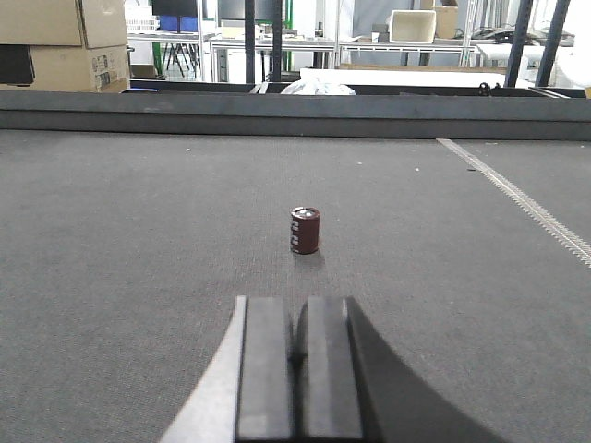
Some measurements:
camera-to-big cardboard box at column 65, row 68 distance: 36.4 inches
the cylindrical capacitor max extent: 1.9 inches
the cylindrical capacitor aperture needed: 1.1 inches
distance between the cylindrical capacitor at column 305, row 217 and the big cardboard box at column 65, row 68: 28.2 inches
